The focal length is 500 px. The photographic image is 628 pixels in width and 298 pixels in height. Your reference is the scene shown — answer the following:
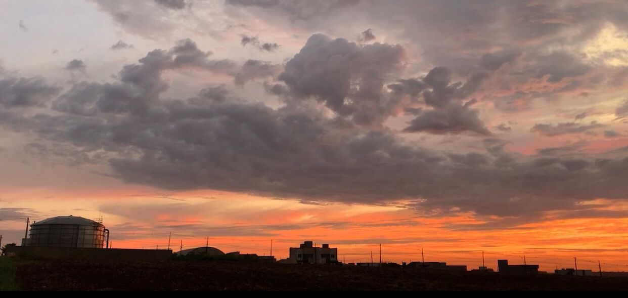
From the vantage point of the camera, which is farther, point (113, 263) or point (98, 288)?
point (113, 263)

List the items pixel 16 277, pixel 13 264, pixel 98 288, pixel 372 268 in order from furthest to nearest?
pixel 372 268
pixel 13 264
pixel 16 277
pixel 98 288

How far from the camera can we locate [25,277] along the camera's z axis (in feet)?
146

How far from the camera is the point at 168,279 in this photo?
44.6 meters

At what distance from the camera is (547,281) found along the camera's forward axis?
50.6 metres

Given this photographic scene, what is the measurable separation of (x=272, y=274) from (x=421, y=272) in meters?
18.4

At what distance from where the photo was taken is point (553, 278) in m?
54.4

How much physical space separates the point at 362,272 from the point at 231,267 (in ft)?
50.9

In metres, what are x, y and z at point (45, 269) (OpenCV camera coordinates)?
(-27.28, 12.22, 51.03)

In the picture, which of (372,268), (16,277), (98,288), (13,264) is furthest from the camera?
(372,268)

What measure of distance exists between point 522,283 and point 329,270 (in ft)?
72.9

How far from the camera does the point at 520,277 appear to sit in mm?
54406

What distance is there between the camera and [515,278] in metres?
53.1

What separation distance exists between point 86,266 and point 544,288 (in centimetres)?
4585

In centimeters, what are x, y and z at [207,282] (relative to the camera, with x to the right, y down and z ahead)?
(-926, 1157, 4372)

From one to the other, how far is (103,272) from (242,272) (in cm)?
1386

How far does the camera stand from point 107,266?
176 feet

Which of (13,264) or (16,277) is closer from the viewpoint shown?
(16,277)

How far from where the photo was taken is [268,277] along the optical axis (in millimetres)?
49219

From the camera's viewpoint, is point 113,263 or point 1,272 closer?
point 1,272

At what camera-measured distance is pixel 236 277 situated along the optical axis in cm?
4875

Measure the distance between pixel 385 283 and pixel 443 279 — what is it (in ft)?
27.6

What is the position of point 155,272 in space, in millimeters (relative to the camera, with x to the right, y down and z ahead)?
(-15490, 12095, 49281)
